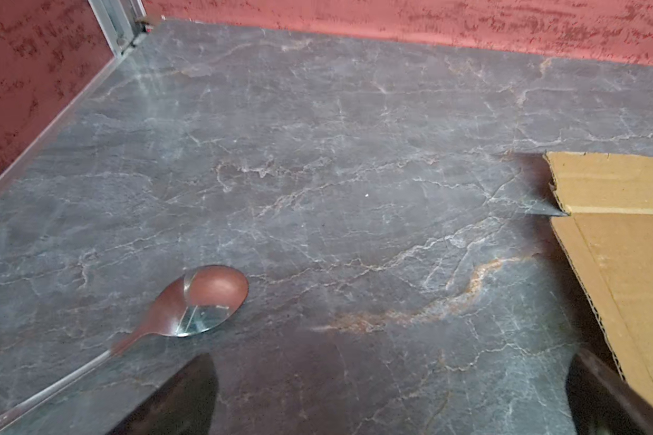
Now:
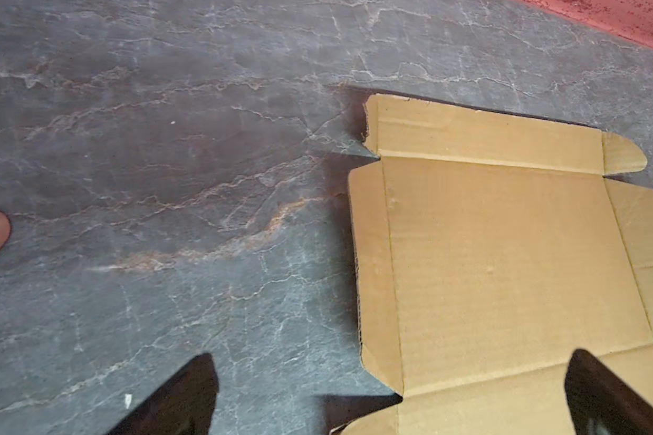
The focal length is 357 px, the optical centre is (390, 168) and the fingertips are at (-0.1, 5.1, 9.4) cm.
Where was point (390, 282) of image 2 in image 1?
[638, 354]
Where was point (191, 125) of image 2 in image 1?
[381, 196]
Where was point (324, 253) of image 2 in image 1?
[537, 319]
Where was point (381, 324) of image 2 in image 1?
out of view
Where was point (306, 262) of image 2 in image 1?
[519, 329]
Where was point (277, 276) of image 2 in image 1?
[491, 344]
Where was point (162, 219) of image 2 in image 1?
[367, 280]
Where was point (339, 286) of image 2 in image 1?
[566, 361]
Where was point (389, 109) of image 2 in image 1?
[565, 164]
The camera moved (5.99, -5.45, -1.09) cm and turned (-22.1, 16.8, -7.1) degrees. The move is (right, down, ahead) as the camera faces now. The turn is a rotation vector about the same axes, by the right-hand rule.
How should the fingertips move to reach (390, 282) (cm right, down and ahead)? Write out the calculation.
Match in image 1: (638, 354)
Lens distortion: small
Without the rotation = (638, 354) rotated by (22.1, -16.8, 7.1) degrees = (477, 206)
Disparity in x = 477 - 390 = 87 px
Pixels from centre = 477 - 390 = 87 px
Depth = (focal length × move right - pixels from centre × move ahead) / disparity = (357 × 5.99 - 87 × (-1.09)) / 87 = (2138.43 - (-94.83)) / 87 = 2233.26 / 87 = 25.7 cm
Right of the camera ≈ 0.0 cm
Down from the camera ≈ 7.6 cm
Offset = (right, down, depth) - fingertips = (0.0, 7.6, 25.7) - (-0.1, 5.1, 9.4) = (0.1, 2.5, 16.3) cm
Between the fingers? no
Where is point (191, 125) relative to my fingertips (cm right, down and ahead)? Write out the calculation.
Match in image 1: (381, 196)
Lens distortion: small
Without the rotation = (381, 196) rotated by (22.1, -16.8, 7.1) degrees = (273, 43)
Disparity in x = 273 - 191 = 82 px
Pixels from centre = 273 - 390 = -117 px
Depth = (focal length × move right - pixels from centre × move ahead) / disparity = (357 × 5.99 - (-117) × (-1.09)) / 82 = (2138.43 - 127.53) / 82 = 2010.9 / 82 = 24.5 cm
Right of the camera ≈ -13.7 cm
Down from the camera ≈ -2.8 cm
Offset = (right, down, depth) - fingertips = (-13.7, -2.8, 24.5) - (-0.1, 5.1, 9.4) = (-13.6, -7.9, 15.1) cm
Between the fingers? no
